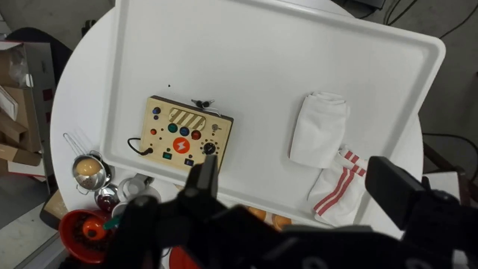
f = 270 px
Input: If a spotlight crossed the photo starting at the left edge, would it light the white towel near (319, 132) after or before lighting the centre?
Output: after
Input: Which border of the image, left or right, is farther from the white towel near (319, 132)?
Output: left
